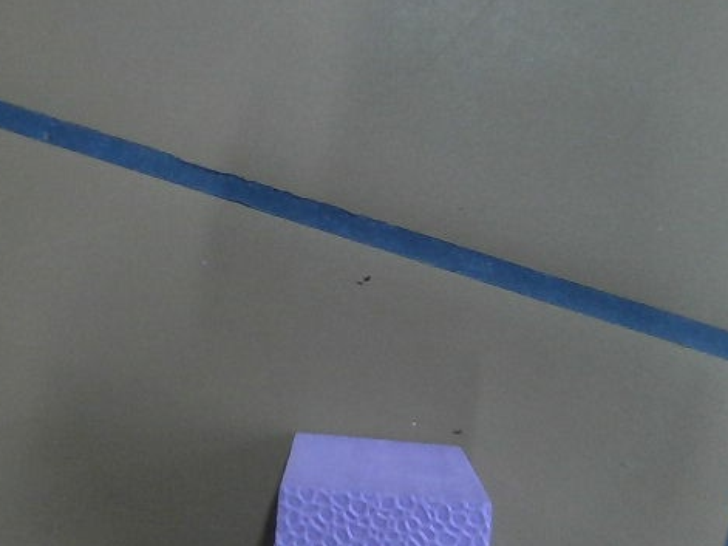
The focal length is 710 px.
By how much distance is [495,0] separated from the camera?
0.257 metres

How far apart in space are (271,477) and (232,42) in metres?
0.158

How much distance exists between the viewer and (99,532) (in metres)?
0.259

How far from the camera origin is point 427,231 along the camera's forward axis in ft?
0.846

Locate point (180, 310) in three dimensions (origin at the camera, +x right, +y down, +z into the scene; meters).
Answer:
(-0.067, 0.013, 0.258)

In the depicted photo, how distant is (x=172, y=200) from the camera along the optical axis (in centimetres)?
25.8

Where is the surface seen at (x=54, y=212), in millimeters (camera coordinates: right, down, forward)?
(-112, -22, 258)

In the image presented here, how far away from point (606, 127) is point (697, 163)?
0.115 ft

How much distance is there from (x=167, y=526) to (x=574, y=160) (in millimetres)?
198

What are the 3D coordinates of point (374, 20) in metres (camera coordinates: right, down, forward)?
(0.004, -0.091, 0.257)

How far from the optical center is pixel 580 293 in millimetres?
258

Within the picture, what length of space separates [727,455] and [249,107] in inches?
8.37

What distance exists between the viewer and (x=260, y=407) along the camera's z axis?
25.8 cm

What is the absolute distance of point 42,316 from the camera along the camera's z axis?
0.258m

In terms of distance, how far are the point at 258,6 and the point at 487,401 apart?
0.540 ft

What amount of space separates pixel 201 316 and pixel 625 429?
0.518 ft

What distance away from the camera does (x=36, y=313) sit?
10.15 inches

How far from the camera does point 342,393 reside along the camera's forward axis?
258 mm
